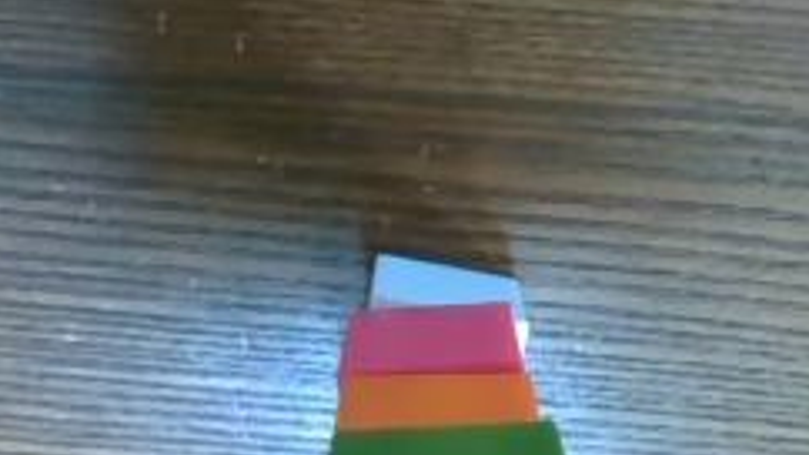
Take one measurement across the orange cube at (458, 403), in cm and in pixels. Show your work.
Physical span ≈ 2.4 cm
Endpoints: (342, 403), (536, 403)
Span in the image = 536 − 342 = 194 px
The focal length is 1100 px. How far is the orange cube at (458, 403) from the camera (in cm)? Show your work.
Depth = focal length × physical span ÷ span in the image = 1100 × 2.4 ÷ 194 = 13.6 cm
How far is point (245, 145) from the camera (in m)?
0.190
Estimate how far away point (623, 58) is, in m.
0.187
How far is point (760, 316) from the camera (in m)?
0.203
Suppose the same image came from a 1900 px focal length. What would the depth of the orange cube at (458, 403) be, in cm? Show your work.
Depth = focal length × physical span ÷ span in the image = 1900 × 2.4 ÷ 194 = 23.5 cm
